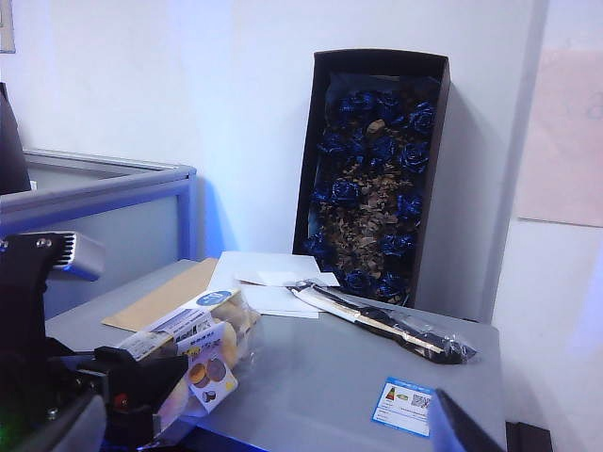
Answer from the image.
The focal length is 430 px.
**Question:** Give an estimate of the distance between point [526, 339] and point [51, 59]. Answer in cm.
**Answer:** About 113.8 cm

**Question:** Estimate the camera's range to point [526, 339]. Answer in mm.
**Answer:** About 597 mm

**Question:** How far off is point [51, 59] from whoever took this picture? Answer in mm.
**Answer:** About 1013 mm

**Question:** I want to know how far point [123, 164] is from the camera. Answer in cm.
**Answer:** About 94.9 cm

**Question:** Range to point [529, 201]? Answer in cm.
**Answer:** About 55.8 cm

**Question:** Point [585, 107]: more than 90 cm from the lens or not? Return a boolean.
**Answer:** False

